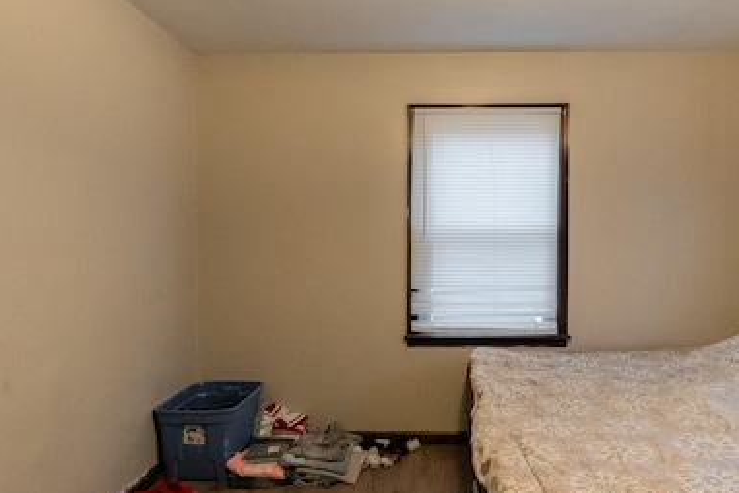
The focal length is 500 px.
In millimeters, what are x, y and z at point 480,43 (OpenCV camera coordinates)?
(650, -1163, 2832)

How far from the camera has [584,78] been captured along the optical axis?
2919 millimetres

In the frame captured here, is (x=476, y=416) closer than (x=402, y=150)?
Yes

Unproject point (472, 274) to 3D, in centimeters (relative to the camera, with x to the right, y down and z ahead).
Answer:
(65, 18, 305)

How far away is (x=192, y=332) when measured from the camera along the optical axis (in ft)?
10.6

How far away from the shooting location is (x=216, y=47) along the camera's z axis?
312 cm

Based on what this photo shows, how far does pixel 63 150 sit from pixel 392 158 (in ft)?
5.41

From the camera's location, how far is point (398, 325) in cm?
309

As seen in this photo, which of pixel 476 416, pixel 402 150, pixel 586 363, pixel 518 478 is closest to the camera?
pixel 518 478

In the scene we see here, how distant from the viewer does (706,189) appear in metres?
2.82

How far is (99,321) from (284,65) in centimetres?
178

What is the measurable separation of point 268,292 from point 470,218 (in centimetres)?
133

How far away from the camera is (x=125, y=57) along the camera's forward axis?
100 inches

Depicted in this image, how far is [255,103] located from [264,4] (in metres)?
0.79

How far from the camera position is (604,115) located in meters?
2.90

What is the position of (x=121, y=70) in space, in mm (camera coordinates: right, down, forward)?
(-1135, -818, 2515)

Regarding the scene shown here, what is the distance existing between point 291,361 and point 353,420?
1.73 feet

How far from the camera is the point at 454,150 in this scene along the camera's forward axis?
119 inches

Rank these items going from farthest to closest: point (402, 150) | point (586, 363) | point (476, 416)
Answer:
point (402, 150)
point (586, 363)
point (476, 416)

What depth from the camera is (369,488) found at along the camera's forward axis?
8.37 ft

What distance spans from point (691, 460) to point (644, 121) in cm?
215

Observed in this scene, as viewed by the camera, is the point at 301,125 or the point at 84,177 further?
the point at 301,125

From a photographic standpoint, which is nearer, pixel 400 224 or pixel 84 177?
pixel 84 177
